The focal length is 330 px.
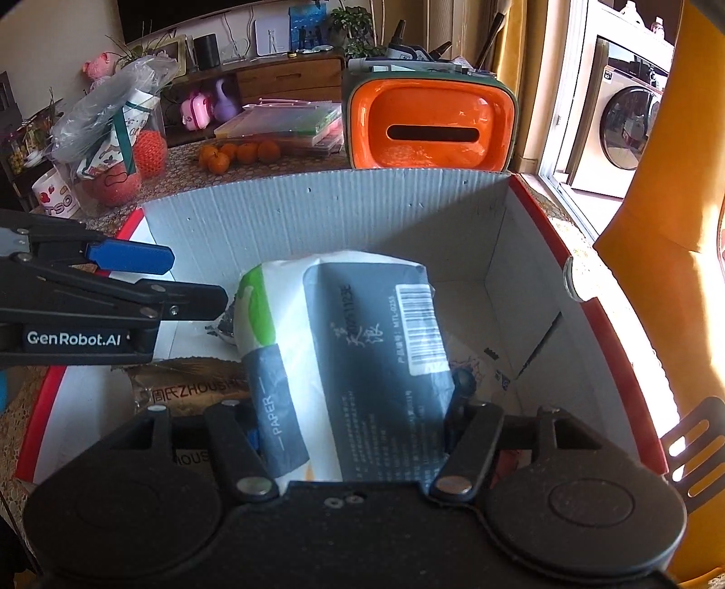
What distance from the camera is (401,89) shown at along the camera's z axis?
0.28 m

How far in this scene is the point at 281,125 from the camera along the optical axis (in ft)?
1.46

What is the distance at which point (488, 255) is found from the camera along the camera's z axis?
25.9 cm

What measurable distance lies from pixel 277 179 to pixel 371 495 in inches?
7.97

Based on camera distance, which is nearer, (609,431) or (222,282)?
(609,431)

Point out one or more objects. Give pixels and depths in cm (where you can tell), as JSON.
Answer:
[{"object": "orange-fronted tissue holder", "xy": [431, 132], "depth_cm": 31.8}, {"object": "tissue pack", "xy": [357, 362], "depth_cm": 10.1}, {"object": "cardboard box", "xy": [316, 212], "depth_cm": 23.0}, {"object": "brown packet", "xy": [190, 385]}]

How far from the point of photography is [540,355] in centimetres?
18.5

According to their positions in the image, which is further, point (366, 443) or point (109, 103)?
point (109, 103)

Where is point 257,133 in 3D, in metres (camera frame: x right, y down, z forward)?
(-0.144, -0.258, 0.435)

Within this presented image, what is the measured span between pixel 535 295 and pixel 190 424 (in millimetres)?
196

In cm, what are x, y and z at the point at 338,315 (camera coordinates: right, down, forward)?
(-0.5, 0.2, 10.3)

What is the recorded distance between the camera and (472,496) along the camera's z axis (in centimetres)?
5.3

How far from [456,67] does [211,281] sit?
330mm

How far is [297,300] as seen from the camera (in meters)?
0.10

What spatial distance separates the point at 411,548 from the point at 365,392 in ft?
0.19

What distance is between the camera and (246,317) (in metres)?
0.10

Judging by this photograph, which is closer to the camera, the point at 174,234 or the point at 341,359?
the point at 341,359

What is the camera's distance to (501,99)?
0.28 m
